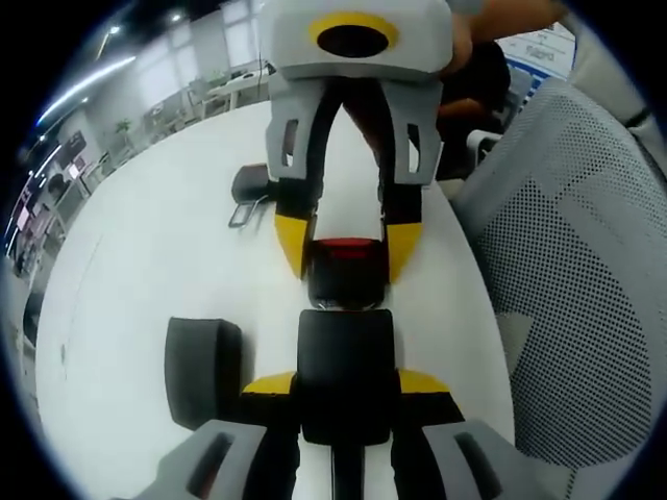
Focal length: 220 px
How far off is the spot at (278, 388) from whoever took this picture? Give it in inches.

approx. 3.3 inches

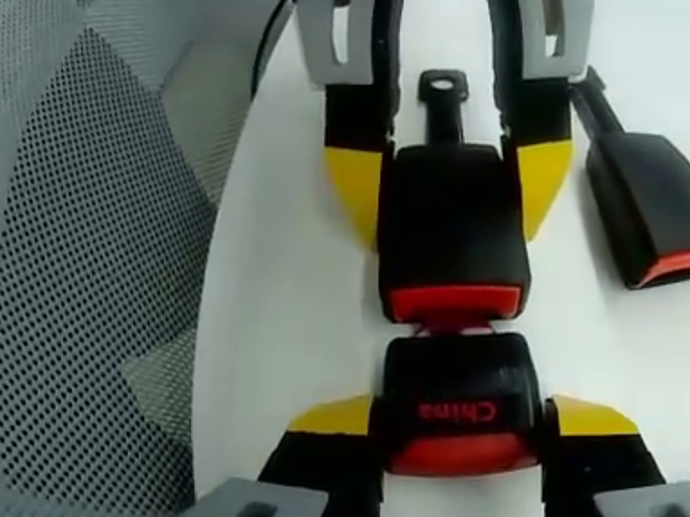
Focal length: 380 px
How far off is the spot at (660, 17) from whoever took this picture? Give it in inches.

approx. 8.3 inches

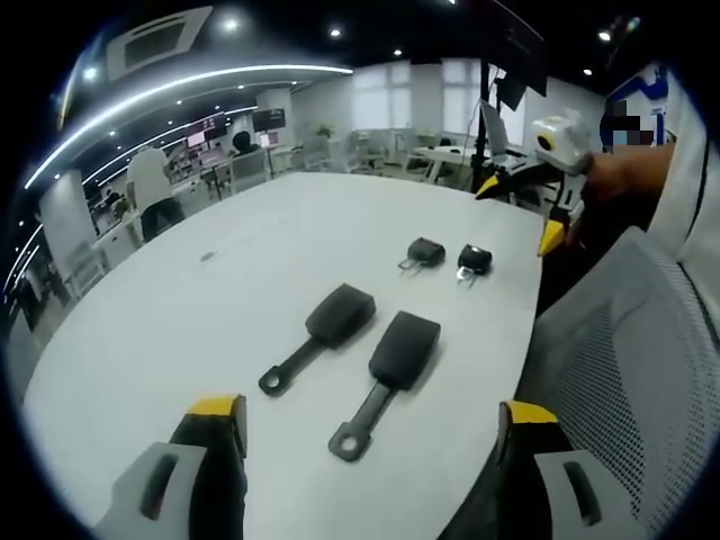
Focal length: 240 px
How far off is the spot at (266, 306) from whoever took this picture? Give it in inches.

approx. 12.0 inches

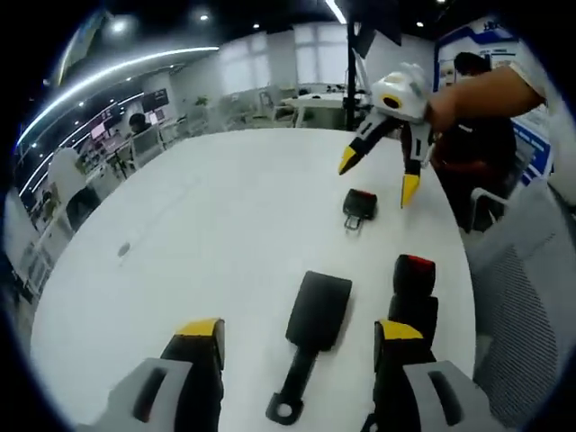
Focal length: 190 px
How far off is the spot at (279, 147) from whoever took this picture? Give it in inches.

approx. 21.9 inches

